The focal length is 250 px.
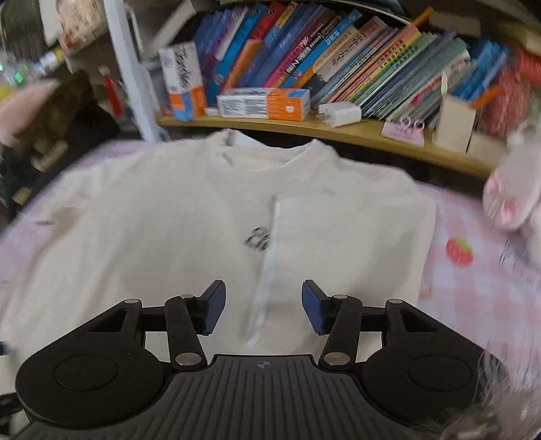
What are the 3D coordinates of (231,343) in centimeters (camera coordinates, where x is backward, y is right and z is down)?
(-17.8, -2.2, 9.1)

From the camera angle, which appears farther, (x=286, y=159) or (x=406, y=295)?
(x=286, y=159)

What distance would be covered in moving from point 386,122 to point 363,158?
79mm

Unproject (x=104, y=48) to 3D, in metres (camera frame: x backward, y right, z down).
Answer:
(-0.397, -0.365, -0.411)

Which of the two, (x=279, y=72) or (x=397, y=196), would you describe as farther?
(x=279, y=72)

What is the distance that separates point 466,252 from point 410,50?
0.28m

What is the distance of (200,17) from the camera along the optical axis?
1.116ft

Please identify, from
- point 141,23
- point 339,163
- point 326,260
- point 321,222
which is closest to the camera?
point 326,260

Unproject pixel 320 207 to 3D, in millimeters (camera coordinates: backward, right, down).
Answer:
(-267, 63, -18)

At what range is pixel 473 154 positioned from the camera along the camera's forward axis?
25.4cm

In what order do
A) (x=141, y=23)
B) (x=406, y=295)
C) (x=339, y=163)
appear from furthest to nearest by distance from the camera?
(x=141, y=23) → (x=339, y=163) → (x=406, y=295)

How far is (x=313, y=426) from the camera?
3.5cm

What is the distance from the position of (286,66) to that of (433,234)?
12.82 inches

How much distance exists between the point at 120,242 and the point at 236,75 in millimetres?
337

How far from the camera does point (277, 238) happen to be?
0.801 feet

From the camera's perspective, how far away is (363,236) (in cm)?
23.2

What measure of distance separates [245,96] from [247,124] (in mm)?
46

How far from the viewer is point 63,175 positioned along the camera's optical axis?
465 millimetres

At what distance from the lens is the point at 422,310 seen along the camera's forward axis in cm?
17.7

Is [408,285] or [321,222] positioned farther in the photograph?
[321,222]

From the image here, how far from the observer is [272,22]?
306mm

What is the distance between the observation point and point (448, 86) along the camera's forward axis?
24.8 cm

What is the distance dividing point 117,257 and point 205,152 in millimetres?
214
